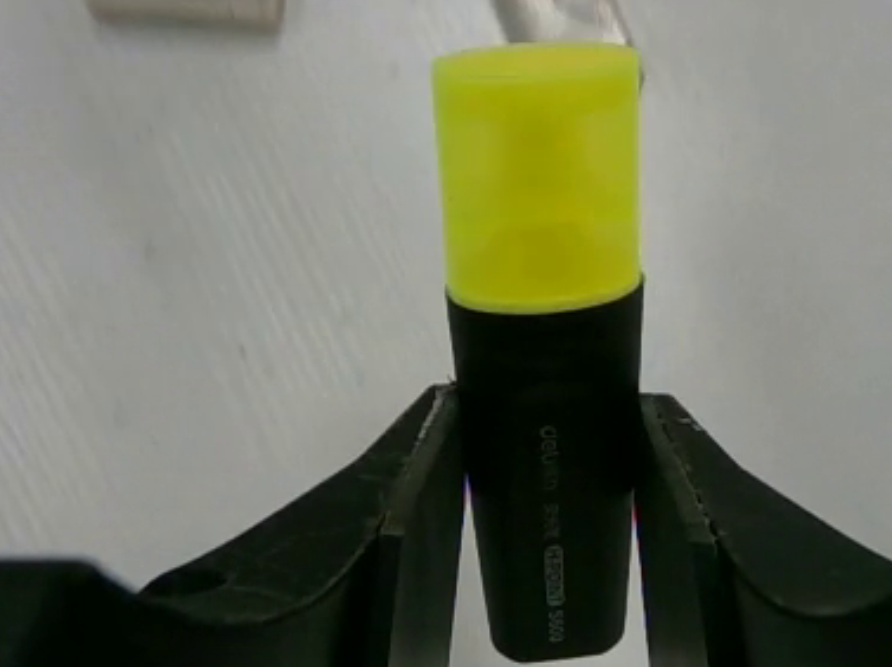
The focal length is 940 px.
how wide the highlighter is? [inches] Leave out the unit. 1.0
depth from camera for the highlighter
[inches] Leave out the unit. 4.4
